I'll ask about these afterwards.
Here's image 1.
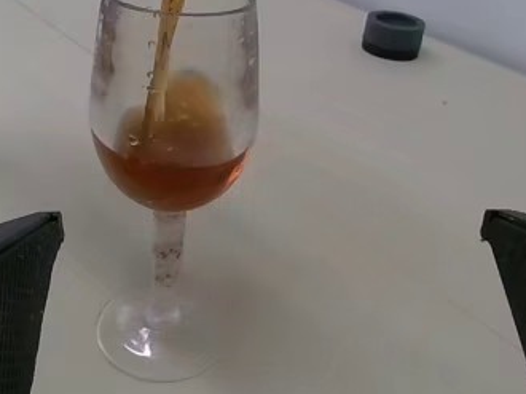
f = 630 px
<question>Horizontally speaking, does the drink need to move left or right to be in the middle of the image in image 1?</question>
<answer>right</answer>
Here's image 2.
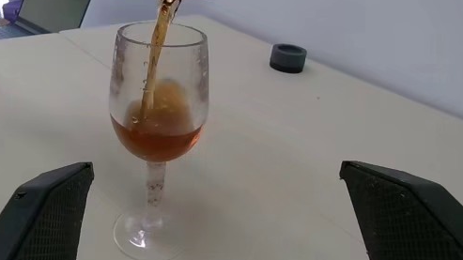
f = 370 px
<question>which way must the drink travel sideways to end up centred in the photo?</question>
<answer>right</answer>
